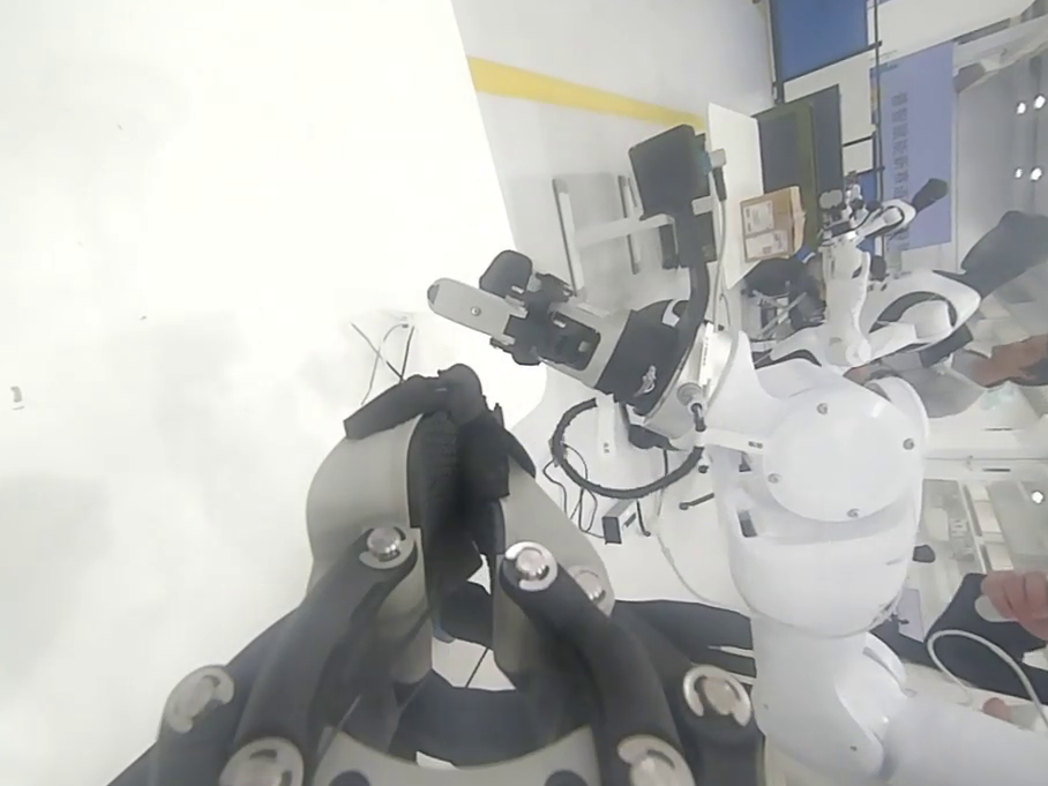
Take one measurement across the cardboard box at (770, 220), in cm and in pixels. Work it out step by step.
Actual size ≈ 23.5 cm
Edges: (764, 196), (780, 256)
Apparent size = sqrt((780 - 764)^2 + (256 - 196)^2) = 62 px
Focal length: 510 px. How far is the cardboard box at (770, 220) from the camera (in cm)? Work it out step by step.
Depth = focal length * actual size / apparent size = 510 * 23.5 / 62 = 193.3 cm
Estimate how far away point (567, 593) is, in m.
0.088
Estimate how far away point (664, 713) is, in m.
0.069
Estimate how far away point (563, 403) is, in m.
2.140
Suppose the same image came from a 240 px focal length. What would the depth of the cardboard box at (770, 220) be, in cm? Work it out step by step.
Depth = focal length * actual size / apparent size = 240 * 23.5 / 62 = 91.0 cm
